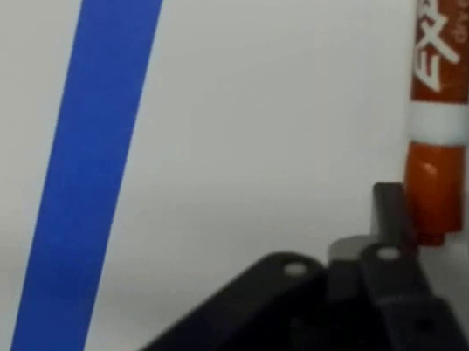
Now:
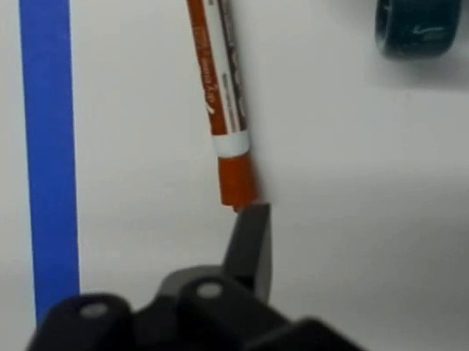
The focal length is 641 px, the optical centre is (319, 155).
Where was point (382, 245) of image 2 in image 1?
out of view
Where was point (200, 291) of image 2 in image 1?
on the gripper
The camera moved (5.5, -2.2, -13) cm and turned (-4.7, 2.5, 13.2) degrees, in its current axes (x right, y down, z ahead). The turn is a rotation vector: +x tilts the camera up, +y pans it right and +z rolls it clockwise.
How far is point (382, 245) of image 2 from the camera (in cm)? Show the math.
In image 1: out of view, so can't triangulate
Estimated depth ≈ 32.4 cm
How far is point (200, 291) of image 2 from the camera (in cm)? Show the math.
In image 1: it moves with the camera, so can't triangulate
Estimated depth ≈ 11.4 cm
